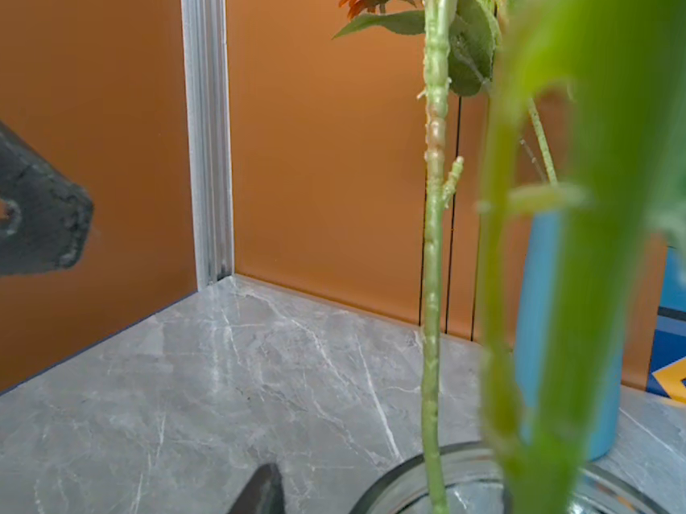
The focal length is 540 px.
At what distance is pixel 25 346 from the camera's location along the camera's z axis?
0.671 metres

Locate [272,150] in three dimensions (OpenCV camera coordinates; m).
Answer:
(-0.099, -0.148, 0.779)

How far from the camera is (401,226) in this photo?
2.308 ft

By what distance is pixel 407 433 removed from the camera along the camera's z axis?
0.520 metres

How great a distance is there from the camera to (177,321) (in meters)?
0.708

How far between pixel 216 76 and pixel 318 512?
1.857 ft

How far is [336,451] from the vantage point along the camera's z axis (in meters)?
0.500

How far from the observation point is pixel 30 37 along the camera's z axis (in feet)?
1.922

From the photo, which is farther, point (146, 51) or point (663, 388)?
point (146, 51)

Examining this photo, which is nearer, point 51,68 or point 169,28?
point 51,68

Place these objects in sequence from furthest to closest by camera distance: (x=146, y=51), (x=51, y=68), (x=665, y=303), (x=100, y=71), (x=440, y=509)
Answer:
(x=146, y=51)
(x=100, y=71)
(x=51, y=68)
(x=665, y=303)
(x=440, y=509)

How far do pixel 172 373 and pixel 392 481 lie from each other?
0.487m

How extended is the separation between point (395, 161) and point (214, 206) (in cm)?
30.7

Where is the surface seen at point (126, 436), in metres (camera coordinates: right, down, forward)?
(-0.188, 0.144, 0.528)

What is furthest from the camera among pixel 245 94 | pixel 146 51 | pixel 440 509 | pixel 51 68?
pixel 245 94

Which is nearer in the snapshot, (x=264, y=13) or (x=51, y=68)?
(x=51, y=68)

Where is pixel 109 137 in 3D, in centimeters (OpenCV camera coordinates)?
(-28.7, -14.4, 69.2)

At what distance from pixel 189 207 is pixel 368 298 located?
0.297m

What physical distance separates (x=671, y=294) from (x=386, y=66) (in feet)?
1.324

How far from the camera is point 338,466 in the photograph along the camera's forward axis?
485 mm

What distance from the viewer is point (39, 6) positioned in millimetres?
585

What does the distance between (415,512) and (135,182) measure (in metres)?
0.666

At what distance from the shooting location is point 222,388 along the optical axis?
0.586 meters
